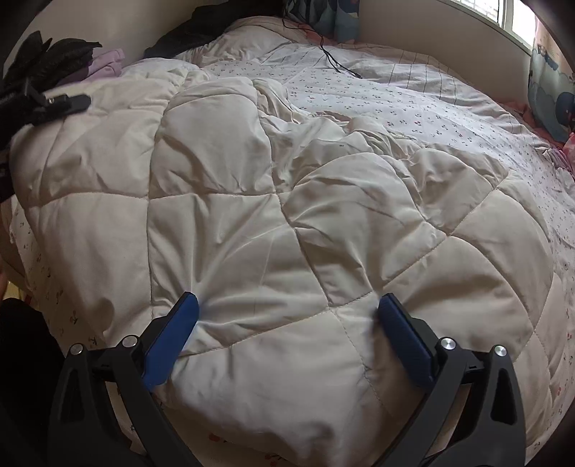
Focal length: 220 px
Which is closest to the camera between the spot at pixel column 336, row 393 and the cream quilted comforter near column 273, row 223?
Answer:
The spot at pixel column 336, row 393.
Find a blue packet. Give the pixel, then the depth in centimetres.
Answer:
Blue packet not visible.
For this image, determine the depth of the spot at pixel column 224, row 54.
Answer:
49.2 centimetres.
